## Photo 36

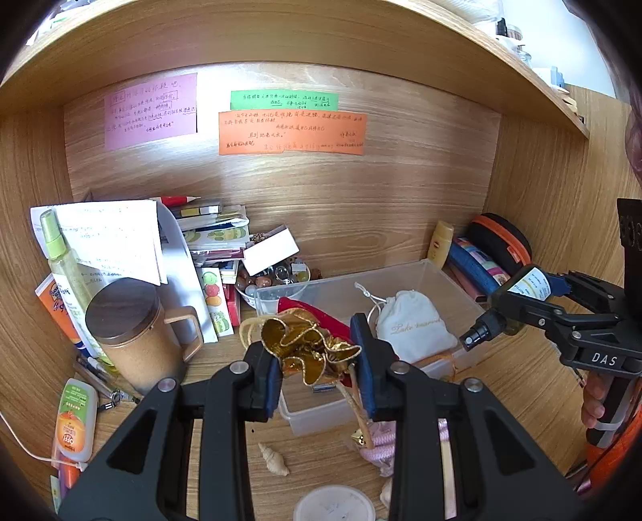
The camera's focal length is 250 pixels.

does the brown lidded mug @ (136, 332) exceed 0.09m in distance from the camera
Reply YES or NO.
YES
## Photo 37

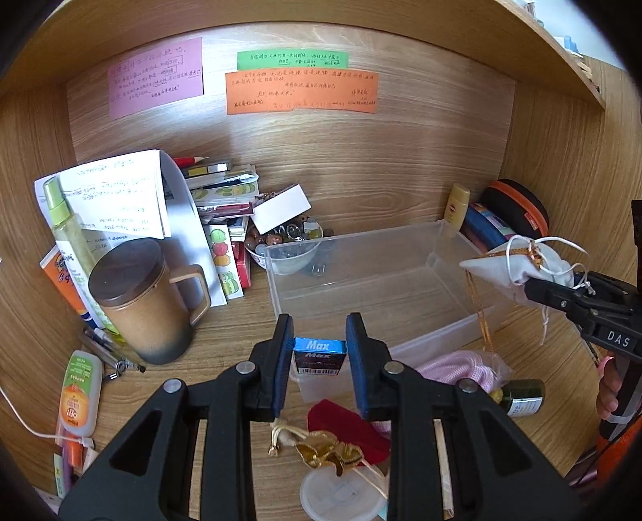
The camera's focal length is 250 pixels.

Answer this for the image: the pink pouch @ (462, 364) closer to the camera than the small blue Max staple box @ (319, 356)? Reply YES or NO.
NO
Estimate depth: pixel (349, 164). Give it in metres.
Approx. 0.35m
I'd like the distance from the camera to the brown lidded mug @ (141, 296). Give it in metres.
Approx. 0.17m
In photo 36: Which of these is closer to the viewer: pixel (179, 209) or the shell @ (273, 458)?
The shell @ (273, 458)
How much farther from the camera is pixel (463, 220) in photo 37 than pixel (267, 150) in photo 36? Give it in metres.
0.10m
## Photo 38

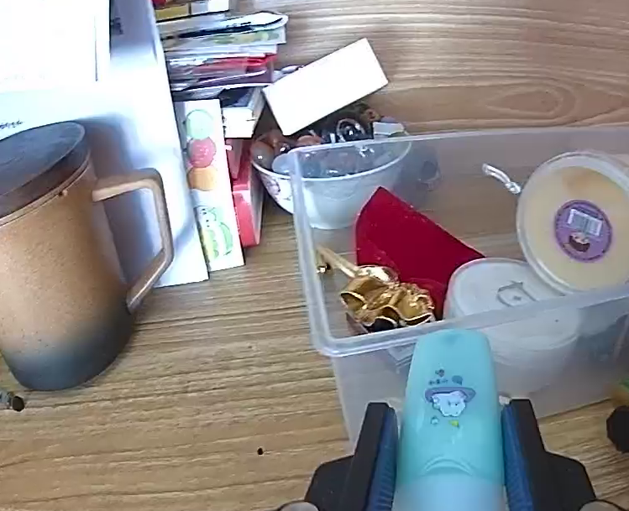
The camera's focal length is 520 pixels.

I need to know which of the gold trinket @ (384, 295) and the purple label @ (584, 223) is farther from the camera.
The gold trinket
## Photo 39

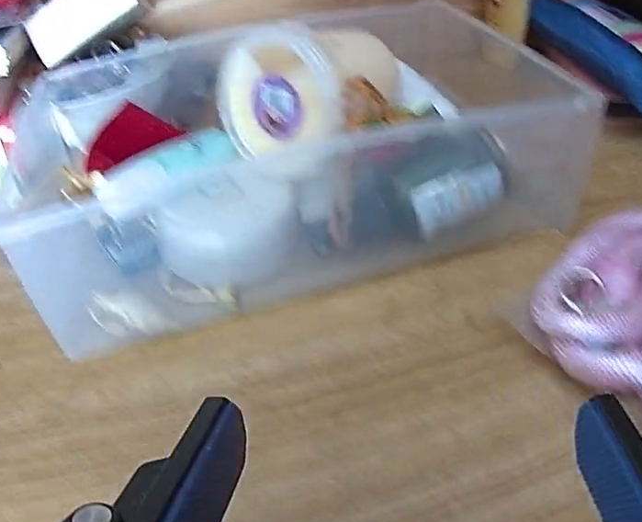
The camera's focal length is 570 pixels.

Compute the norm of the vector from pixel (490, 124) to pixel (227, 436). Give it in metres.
Approx. 0.16m
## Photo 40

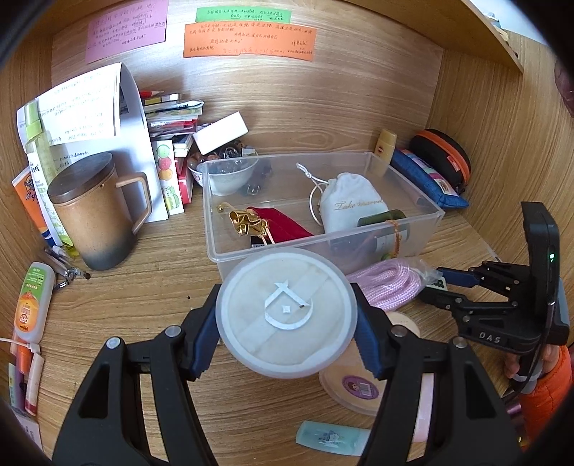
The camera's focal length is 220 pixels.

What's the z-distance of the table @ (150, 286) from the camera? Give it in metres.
Approx. 0.20m
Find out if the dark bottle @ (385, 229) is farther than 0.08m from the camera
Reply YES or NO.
YES
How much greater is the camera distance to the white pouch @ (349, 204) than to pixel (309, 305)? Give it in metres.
Approx. 0.17m
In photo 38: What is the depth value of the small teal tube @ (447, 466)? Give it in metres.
Approx. 0.10m
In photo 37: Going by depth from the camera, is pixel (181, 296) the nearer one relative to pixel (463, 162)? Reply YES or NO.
YES
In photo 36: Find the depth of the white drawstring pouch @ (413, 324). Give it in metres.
Approx. 0.28m
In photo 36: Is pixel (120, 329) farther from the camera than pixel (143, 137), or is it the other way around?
Pixel (143, 137)
